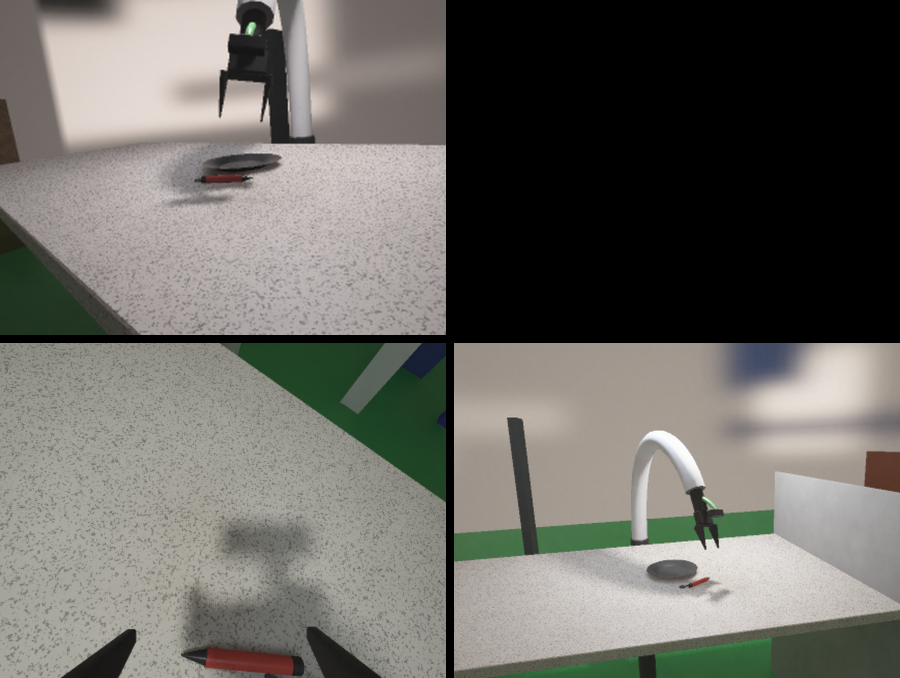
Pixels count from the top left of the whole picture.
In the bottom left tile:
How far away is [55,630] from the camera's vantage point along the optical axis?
18.2 centimetres

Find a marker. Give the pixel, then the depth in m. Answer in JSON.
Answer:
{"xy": [247, 661], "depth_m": 0.183}

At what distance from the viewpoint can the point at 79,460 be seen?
242 mm

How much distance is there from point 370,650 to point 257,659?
11.6cm

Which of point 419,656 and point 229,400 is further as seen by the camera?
point 229,400

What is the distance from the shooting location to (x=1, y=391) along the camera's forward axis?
258 millimetres

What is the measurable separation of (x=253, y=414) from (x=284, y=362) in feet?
5.490

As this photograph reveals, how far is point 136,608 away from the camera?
19.8cm

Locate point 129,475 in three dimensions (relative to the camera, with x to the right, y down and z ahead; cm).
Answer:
(-9.5, -3.6, 24.6)

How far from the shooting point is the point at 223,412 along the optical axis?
0.999ft

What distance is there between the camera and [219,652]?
0.184m

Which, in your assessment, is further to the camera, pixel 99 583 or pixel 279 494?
pixel 279 494

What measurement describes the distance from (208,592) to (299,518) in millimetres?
127

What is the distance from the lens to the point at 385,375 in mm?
1345

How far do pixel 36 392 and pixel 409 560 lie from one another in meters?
0.456

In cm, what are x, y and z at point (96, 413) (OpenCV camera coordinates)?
(-14.0, -10.8, 26.9)

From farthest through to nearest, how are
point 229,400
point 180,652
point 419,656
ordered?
1. point 229,400
2. point 419,656
3. point 180,652

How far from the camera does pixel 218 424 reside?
29.5 cm
